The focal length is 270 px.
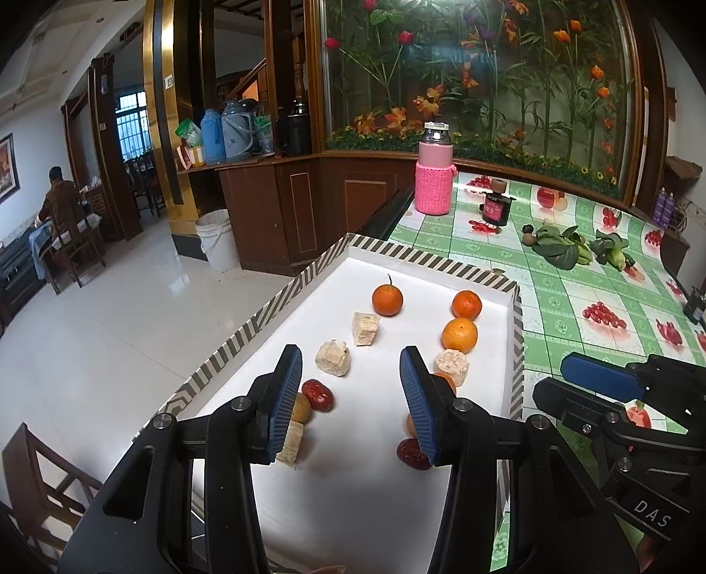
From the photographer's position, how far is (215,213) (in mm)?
1726

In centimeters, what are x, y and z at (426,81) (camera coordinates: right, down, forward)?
(36.9, -100.3, 100.3)

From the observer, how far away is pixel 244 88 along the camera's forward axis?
1.41 m

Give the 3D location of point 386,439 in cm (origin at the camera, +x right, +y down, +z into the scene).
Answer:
(2.6, 10.8, 17.3)

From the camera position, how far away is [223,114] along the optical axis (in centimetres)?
115.7

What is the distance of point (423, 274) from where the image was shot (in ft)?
1.06

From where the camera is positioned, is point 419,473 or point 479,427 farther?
point 419,473

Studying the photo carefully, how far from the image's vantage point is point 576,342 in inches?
9.24

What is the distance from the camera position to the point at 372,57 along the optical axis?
1.00 m

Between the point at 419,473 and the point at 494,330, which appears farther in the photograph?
the point at 494,330

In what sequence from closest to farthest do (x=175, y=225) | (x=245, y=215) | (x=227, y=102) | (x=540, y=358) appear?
(x=540, y=358), (x=227, y=102), (x=245, y=215), (x=175, y=225)

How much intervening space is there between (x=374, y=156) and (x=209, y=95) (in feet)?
4.64

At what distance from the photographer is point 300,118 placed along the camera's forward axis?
1.19 meters

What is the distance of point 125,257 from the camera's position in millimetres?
2120

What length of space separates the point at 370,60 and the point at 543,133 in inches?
37.61

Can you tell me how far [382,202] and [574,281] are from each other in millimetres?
1166

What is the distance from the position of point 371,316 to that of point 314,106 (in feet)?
4.47

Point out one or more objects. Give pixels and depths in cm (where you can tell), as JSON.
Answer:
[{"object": "wooden chair", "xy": [39, 476]}, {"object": "white tray", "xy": [274, 304], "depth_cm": 23.8}]
